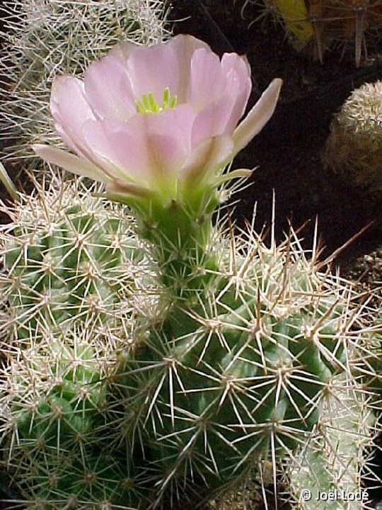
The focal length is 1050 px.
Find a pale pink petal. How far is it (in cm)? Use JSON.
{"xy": [143, 143], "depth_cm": 24.4}
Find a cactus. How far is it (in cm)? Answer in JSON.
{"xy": [235, 364], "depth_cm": 27.8}
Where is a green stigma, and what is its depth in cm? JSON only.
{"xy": [153, 105], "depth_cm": 25.9}
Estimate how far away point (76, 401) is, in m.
0.32
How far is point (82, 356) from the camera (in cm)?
32.5
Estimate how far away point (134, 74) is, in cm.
27.0
